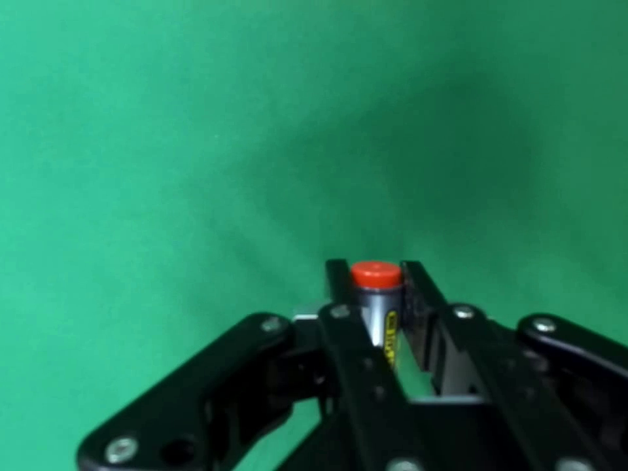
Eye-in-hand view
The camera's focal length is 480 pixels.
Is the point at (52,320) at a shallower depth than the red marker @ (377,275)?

Nope.

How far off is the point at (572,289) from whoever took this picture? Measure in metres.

0.207 metres.

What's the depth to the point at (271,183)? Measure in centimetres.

Depth: 18.7 centimetres.

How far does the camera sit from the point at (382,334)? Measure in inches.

Roughly 6.2 inches from the viewpoint.

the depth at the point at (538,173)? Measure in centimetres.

Roughly 19.5 centimetres.

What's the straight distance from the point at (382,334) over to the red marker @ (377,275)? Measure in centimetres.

Estimated: 1.9 centimetres.

